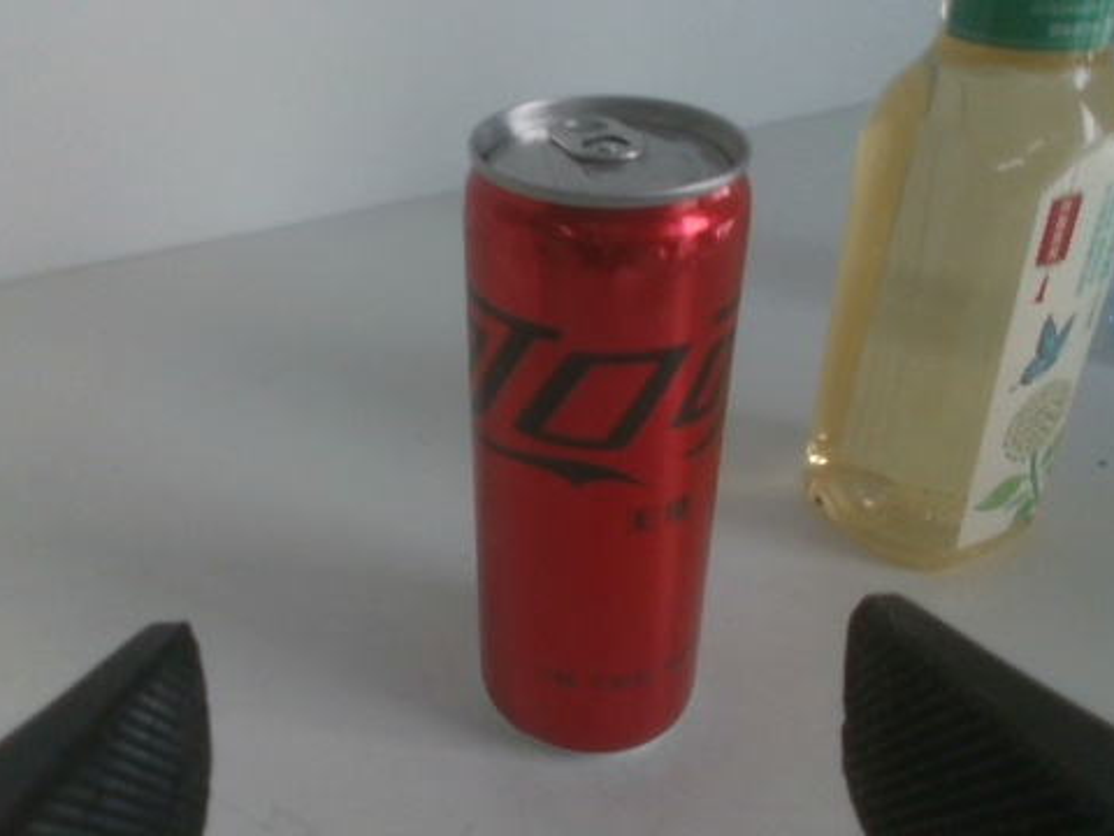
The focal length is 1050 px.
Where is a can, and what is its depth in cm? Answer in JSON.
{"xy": [606, 419], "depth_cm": 20.2}
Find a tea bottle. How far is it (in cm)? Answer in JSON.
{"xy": [973, 277], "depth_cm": 27.5}
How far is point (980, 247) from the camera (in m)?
0.27
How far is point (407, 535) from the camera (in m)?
0.34
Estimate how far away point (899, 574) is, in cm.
32.7
